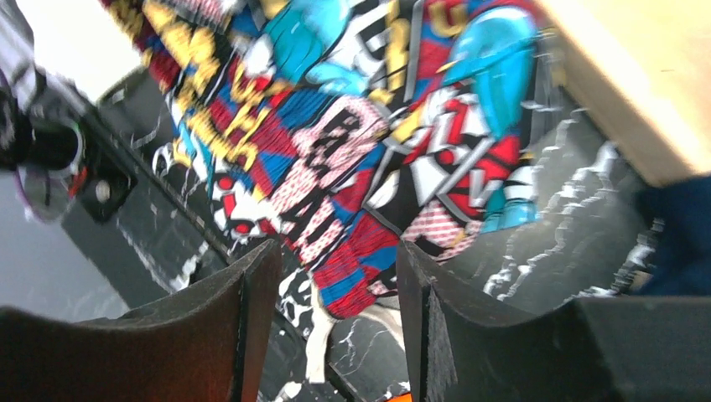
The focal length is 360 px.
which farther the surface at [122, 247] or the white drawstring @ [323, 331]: The surface at [122, 247].
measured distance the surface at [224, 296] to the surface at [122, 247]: 39 centimetres.
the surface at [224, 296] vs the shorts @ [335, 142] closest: The surface at [224, 296].
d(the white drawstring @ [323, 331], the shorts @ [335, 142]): 17 centimetres.
